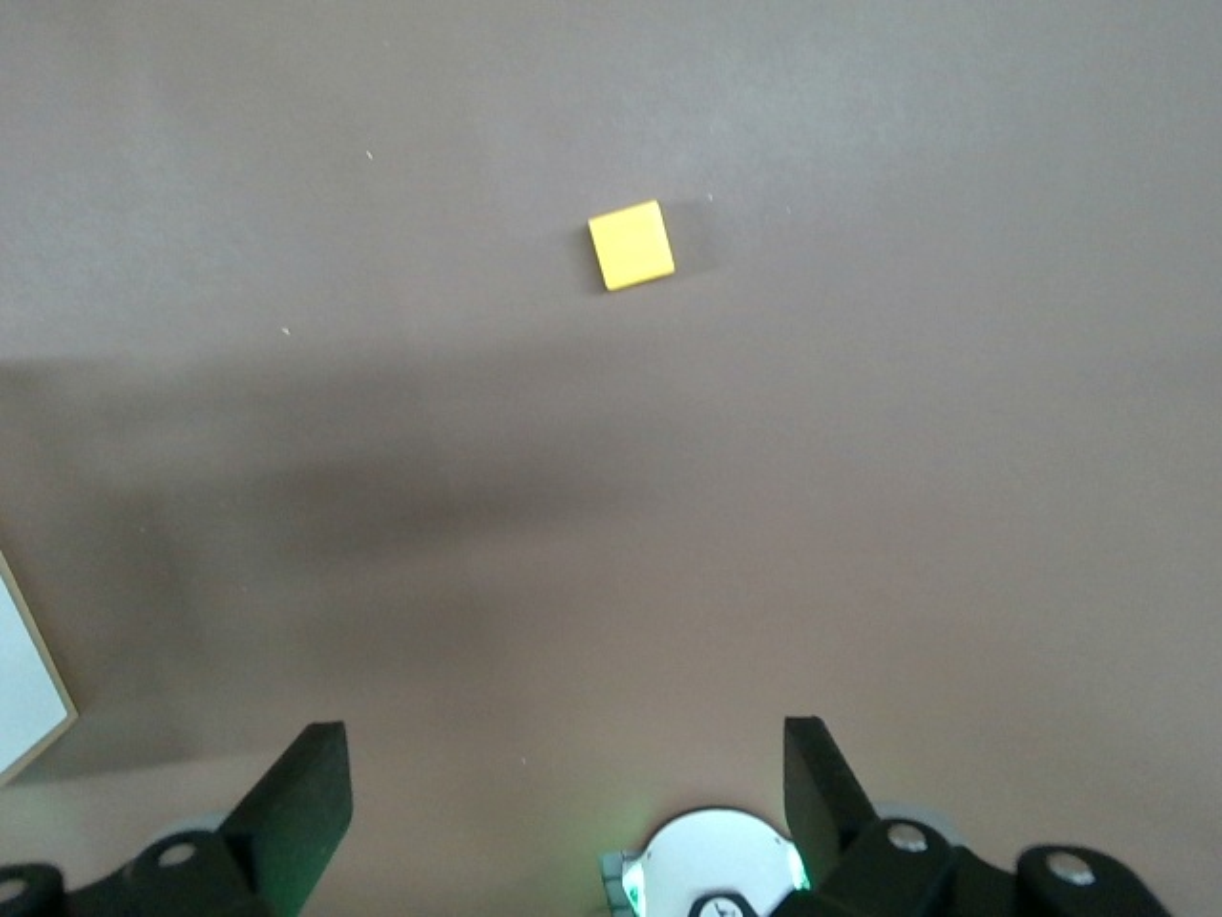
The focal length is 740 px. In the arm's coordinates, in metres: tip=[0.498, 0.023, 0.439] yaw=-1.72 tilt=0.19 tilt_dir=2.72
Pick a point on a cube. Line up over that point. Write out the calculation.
Cube: at (631, 245)
Spot straight below the gripper: (624, 372)
Offset right in the picture: about 0.008 m
Offset up in the picture: about 0.097 m
Picture right, in the arm's axes = (cos(yaw), sin(yaw)) = (cos(-1.72), sin(-1.72)) = (-0.149, -0.989)
Picture up, in the arm's axes = (-sin(yaw), cos(yaw)) = (0.989, -0.149)
Move = offset right * picture right + offset up * picture up = 0.008 * (-0.149, -0.989) + 0.097 * (0.989, -0.149) = (0.095, -0.022) m
Goal = tip + move = (0.498, 0.023) + (0.095, -0.022) = (0.593, 0.001) m
Distance to move = sqrt(0.095^2 + (-0.022)^2) = 0.098 m
Already lined up (within 0.02 m)? 0.098 >= 0.02, so no
